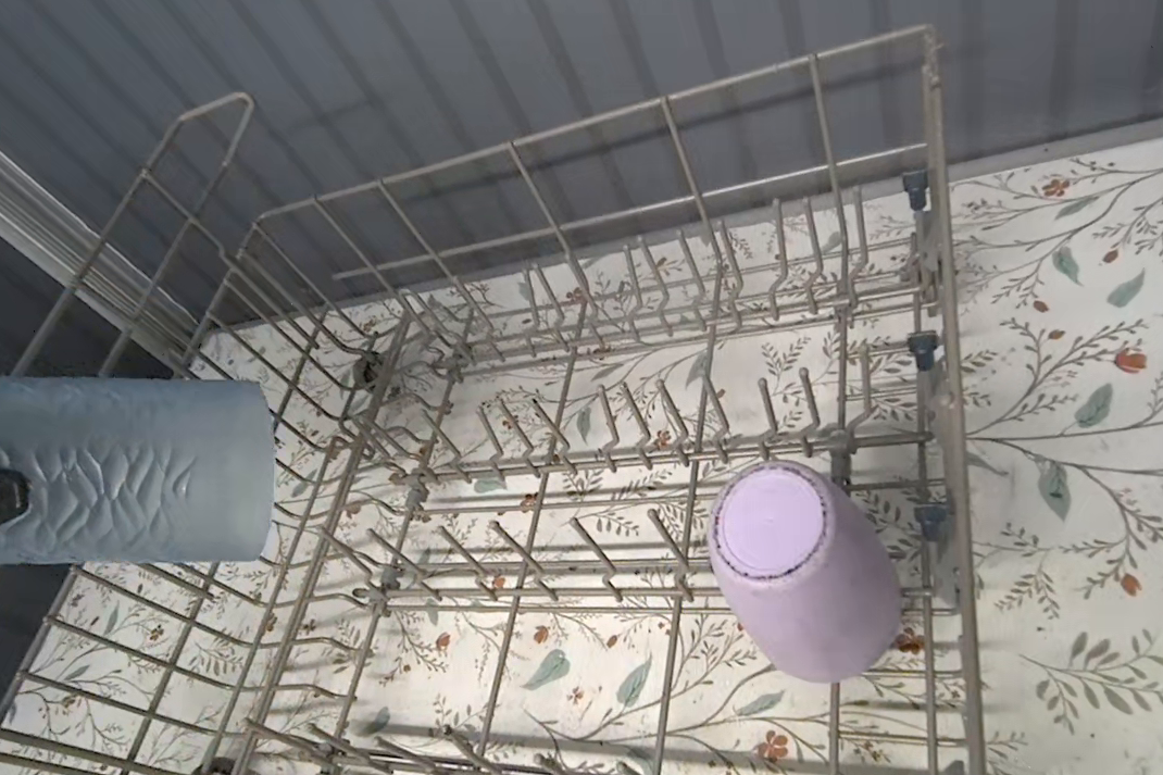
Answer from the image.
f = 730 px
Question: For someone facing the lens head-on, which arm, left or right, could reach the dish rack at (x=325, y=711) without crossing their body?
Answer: right

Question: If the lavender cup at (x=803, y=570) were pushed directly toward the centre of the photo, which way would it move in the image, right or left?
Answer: left

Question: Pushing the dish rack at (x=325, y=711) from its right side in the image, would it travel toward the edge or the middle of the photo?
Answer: the edge

